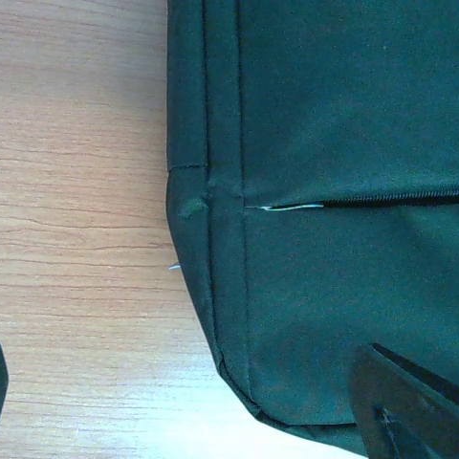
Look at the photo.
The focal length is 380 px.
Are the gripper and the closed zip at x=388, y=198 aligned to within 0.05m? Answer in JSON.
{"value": false}
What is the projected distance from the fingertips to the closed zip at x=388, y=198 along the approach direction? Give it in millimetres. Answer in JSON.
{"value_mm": 106}
